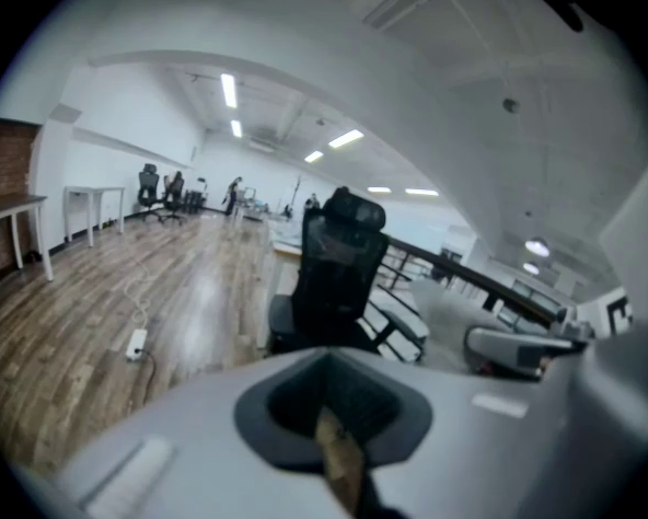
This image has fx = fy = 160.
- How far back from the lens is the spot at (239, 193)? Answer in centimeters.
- 488.2 centimeters
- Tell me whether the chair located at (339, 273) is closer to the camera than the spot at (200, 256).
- Yes
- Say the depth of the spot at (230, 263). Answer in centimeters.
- 212.5 centimeters
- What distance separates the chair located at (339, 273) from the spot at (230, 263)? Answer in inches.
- 73.9 inches
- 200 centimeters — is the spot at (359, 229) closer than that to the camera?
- Yes
